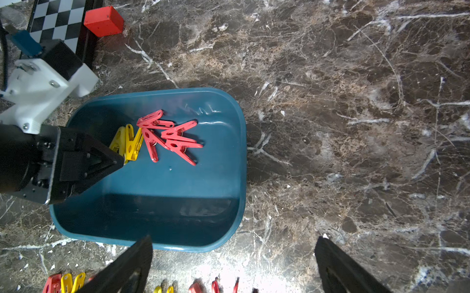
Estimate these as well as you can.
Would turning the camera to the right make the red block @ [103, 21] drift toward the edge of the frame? Yes.
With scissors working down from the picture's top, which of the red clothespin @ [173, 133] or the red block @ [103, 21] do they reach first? The red block.
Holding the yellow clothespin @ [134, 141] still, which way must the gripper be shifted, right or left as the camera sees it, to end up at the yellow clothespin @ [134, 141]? Left.
